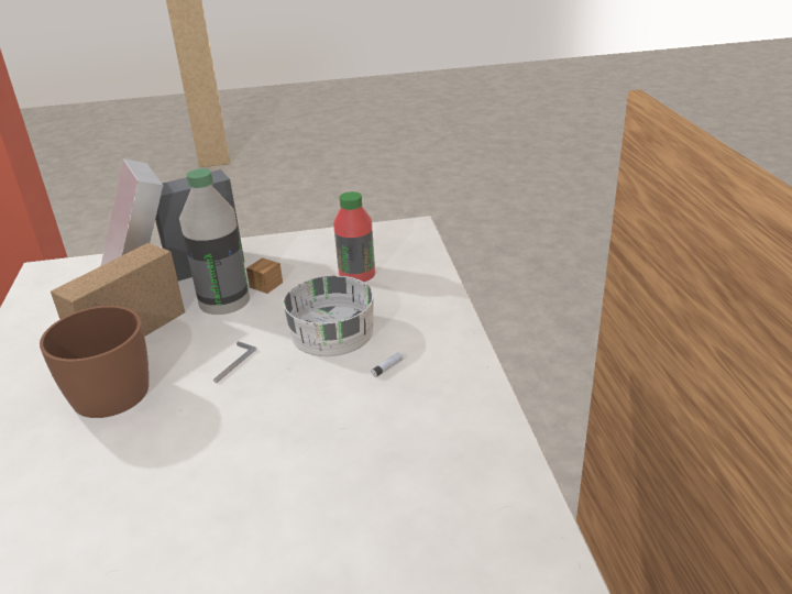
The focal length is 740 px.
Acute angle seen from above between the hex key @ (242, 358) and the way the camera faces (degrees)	32
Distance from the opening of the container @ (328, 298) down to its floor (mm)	44
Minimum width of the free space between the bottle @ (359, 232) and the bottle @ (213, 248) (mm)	127
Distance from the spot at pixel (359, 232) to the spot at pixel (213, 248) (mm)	192
